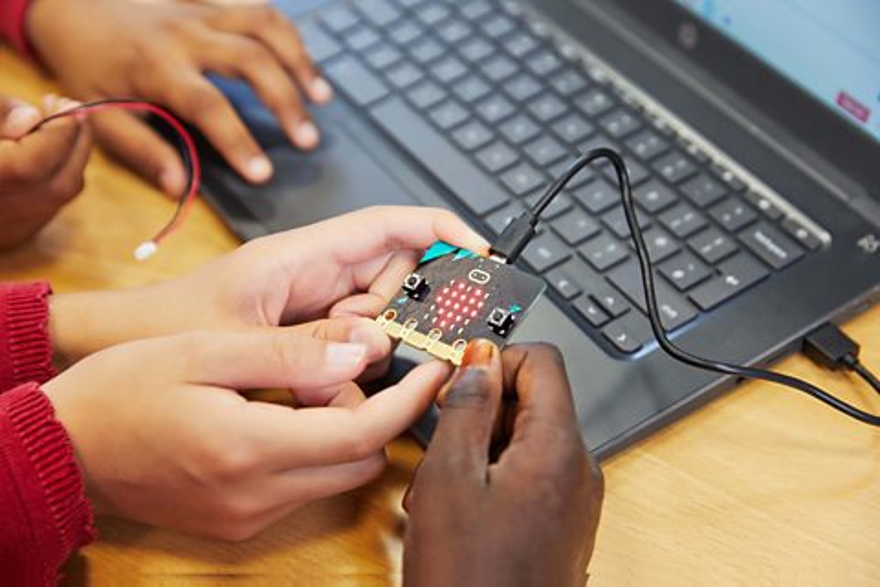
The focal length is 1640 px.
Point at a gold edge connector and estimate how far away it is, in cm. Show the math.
Pixel: (422, 340)
Edges: (376, 320), (462, 356)
Size in the image = √((462 - 376)² + (356 - 320)²) = 93 px
True size ≈ 3.9 cm
Depth = focal length · true size / size in the image = 1640 · 3.9 / 93 = 68.8 cm
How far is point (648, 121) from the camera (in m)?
0.847
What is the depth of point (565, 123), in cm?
84.7
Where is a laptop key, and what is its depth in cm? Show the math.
Pixel: (439, 156)
Edges: (378, 103), (499, 206)
Size in the image = √((499 - 378)² + (206 - 103)²) = 159 px
True size ≈ 8.1 cm
Depth = focal length · true size / size in the image = 1640 · 8.1 / 159 = 83.5 cm
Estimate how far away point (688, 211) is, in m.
0.796
